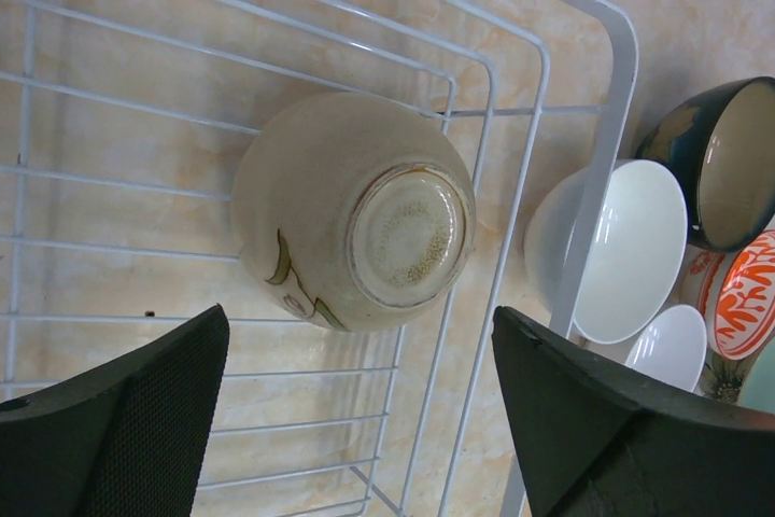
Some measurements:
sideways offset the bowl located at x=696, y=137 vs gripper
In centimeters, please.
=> 22.1 to the right
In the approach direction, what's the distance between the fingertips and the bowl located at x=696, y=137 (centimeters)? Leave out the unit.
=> 17.6
